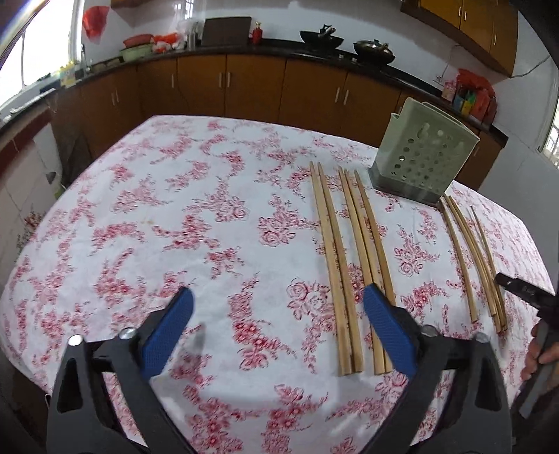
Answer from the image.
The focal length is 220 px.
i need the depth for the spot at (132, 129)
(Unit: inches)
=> The depth of the spot at (132, 129) is 50.5 inches.
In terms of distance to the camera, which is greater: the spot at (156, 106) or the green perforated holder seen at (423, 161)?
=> Checking the spot at (156, 106) against the green perforated holder seen at (423, 161), the farther from the camera turns out to be the spot at (156, 106).
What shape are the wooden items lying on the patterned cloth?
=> They are long, thin, straight sticks.
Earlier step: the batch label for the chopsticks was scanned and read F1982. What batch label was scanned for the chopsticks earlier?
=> The scanned batch label was F1982.
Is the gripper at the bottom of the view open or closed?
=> The gripper is open, with its two dark fingers spread apart.
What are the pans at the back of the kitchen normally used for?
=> They are normally used for cooking food.
